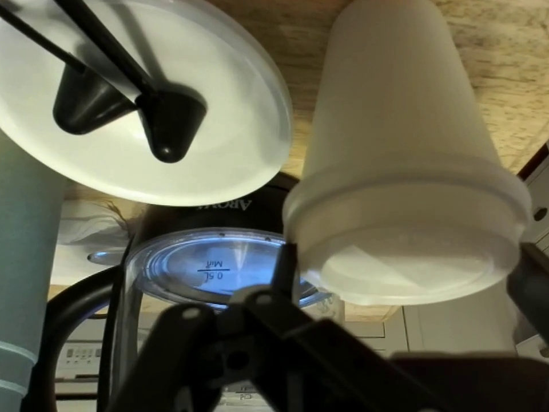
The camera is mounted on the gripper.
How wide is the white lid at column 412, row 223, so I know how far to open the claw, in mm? 78mm or so.
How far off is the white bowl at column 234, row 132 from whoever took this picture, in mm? Somewhere near 247mm.
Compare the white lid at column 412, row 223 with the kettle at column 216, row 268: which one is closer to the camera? the white lid
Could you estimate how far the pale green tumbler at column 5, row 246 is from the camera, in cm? Close to 21.5cm.
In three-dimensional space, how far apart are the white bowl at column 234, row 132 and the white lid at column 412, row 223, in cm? Estimated: 15.7cm.
